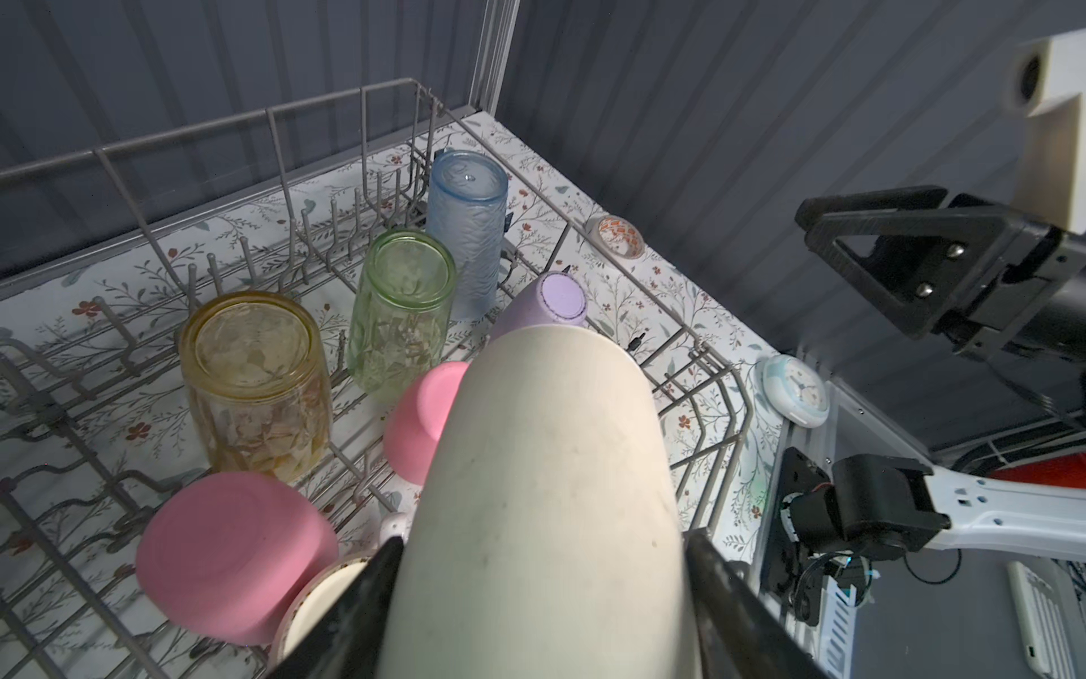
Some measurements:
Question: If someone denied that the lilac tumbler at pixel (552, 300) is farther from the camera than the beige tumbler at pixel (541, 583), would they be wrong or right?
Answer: wrong

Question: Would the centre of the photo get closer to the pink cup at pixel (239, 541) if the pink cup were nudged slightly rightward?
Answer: yes

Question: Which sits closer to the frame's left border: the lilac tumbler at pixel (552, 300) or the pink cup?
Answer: the pink cup

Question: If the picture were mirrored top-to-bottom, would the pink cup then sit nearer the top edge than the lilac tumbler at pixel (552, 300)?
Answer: yes

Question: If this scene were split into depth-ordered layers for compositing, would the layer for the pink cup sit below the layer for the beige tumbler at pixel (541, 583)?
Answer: yes

